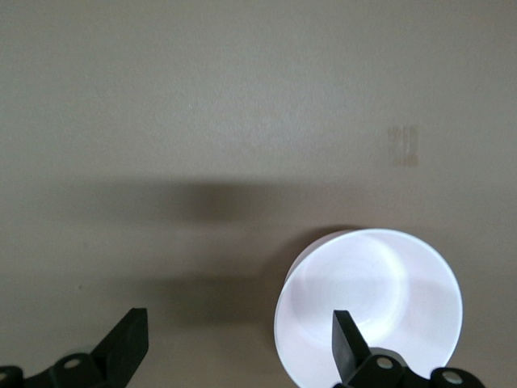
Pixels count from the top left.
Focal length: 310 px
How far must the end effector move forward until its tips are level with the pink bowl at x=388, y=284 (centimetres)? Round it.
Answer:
7cm or so.
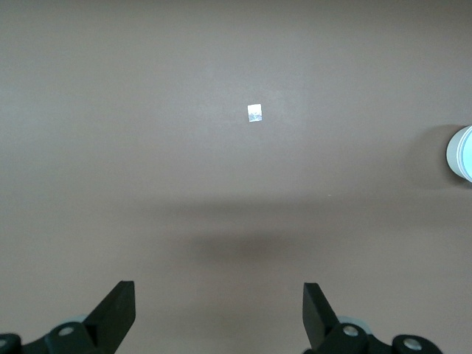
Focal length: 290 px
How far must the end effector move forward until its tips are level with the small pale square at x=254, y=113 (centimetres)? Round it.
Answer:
39cm or so.
